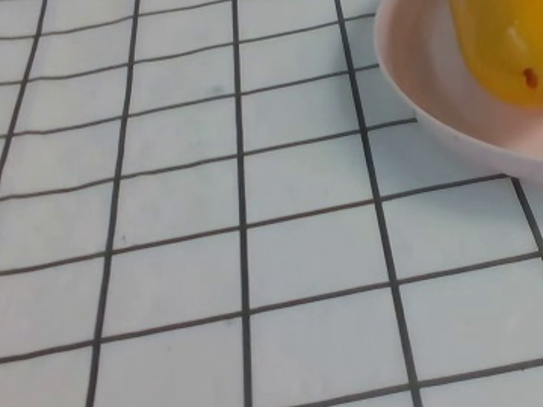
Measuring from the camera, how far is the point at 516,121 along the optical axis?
33.9 centimetres

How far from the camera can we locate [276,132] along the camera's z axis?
37.6 cm

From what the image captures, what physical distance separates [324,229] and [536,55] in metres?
0.10

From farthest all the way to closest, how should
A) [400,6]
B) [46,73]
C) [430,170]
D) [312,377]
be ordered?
[46,73], [400,6], [430,170], [312,377]

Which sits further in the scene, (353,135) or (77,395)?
(353,135)

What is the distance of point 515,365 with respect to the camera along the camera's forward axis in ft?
0.87

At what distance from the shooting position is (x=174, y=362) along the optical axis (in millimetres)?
302

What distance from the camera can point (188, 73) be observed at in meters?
0.43

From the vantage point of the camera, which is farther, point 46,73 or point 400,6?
point 46,73

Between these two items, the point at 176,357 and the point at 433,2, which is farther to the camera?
the point at 433,2

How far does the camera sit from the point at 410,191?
0.33 metres

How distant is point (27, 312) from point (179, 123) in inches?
4.21

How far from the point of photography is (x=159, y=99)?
16.41 inches

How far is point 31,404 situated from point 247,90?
0.17 m

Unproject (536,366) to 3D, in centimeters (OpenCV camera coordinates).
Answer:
(7.7, 4.8, 26.2)

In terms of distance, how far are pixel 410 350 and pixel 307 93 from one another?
0.483ft

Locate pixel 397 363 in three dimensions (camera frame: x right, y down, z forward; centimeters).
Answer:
(3.8, 4.9, 27.6)

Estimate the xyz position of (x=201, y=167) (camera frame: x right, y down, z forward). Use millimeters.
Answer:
(-28, -15, 373)

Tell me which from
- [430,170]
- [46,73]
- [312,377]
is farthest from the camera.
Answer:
[46,73]

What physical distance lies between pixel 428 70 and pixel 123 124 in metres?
0.14

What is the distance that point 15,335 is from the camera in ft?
1.08

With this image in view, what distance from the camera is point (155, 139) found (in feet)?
1.30
